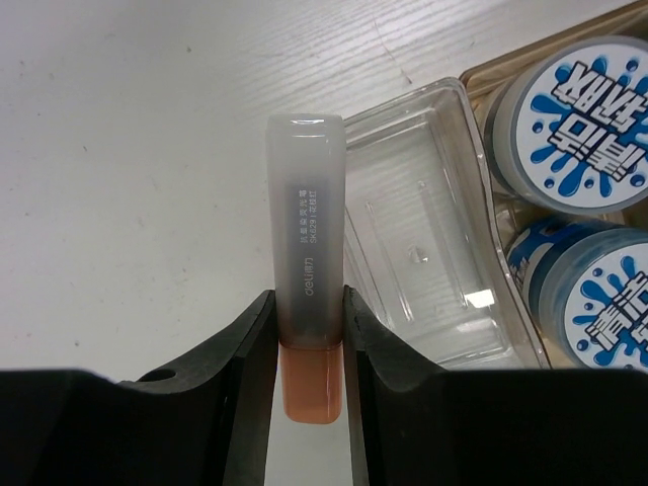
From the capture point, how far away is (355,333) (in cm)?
9.8

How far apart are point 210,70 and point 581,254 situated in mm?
207

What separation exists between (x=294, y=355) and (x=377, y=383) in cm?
8.0

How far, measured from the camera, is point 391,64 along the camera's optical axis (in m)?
0.215

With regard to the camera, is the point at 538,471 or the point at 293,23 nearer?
the point at 538,471

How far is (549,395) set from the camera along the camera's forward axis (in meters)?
0.033

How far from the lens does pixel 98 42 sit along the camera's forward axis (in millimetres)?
225

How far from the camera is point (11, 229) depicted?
25.2 cm

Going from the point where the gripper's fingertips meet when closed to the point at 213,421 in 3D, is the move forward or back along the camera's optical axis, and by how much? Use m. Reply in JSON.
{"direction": "back", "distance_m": 0.091}

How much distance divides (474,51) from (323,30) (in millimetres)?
81

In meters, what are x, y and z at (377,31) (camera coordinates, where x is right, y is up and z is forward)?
(0.027, 0.115, 0.213)

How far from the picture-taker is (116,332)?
262 millimetres

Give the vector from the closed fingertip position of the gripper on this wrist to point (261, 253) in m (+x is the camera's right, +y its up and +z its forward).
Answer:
(-0.034, 0.015, 0.094)

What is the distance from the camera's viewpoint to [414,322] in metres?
0.244

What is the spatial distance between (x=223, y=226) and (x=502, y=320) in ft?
0.578

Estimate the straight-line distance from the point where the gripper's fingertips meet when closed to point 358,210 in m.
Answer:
0.096

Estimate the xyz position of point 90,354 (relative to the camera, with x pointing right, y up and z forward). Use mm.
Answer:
(-158, -73, 267)

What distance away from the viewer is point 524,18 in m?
0.205

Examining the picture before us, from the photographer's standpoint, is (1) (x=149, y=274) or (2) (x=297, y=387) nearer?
(2) (x=297, y=387)

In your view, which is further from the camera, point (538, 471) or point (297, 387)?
point (297, 387)

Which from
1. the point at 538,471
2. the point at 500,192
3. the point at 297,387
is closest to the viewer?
the point at 538,471

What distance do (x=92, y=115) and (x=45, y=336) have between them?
0.494ft

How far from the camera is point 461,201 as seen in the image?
0.739ft

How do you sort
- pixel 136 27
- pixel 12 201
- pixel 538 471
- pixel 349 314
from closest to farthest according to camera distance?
pixel 538 471 < pixel 349 314 < pixel 136 27 < pixel 12 201

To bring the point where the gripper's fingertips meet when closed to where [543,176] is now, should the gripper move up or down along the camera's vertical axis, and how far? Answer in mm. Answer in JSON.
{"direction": "up", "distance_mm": 45}

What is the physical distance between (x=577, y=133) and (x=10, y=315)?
338 mm

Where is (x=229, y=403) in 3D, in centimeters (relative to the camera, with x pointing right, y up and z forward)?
(-1.6, -2.7, 6.8)
